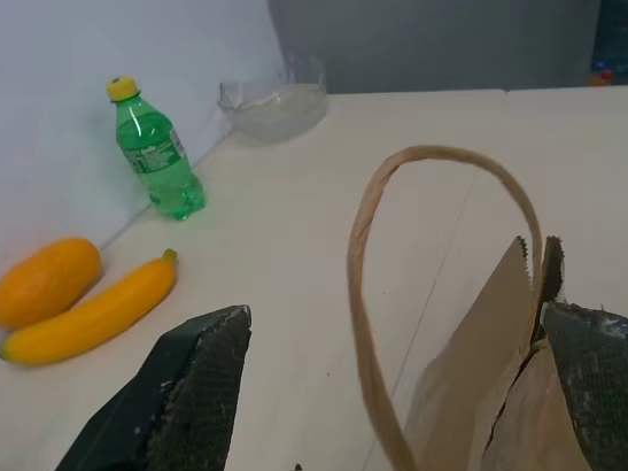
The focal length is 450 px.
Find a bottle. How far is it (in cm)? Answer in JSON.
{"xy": [147, 137], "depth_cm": 48.2}
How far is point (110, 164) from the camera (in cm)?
53.4
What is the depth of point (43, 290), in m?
0.429
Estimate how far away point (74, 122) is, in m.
0.487
